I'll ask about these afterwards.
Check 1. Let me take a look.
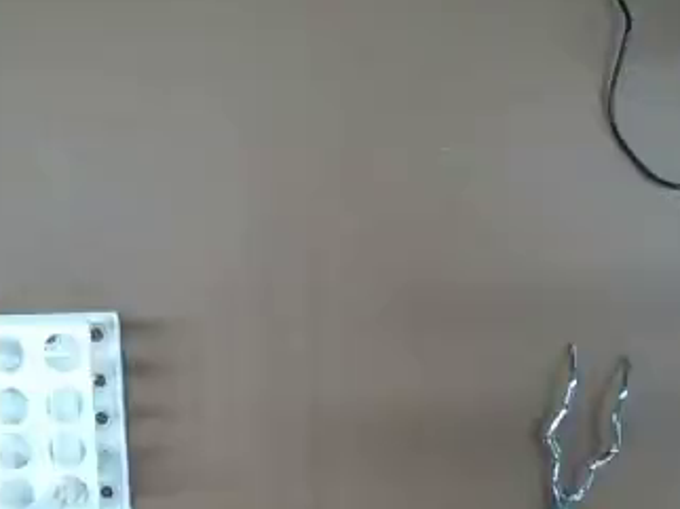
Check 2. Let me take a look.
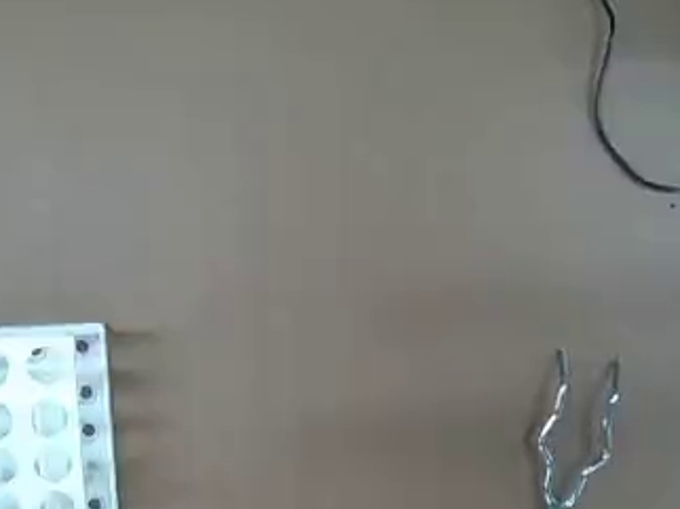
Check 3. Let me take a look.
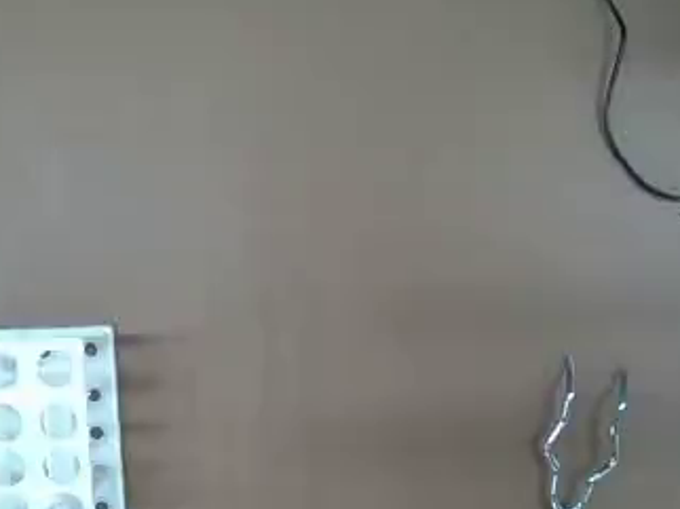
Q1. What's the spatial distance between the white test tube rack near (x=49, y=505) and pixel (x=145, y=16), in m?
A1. roughly 0.335 metres

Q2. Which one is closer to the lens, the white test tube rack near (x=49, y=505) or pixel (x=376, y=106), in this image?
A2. The white test tube rack near (x=49, y=505) is closest.

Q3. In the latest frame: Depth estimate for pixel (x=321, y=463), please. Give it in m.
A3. Close to 0.586 metres.

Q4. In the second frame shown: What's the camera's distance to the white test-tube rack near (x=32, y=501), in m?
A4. 0.476 metres, roughly.

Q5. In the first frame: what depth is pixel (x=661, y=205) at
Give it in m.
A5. Estimated at 0.607 metres.

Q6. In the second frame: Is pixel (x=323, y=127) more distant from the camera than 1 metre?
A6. no

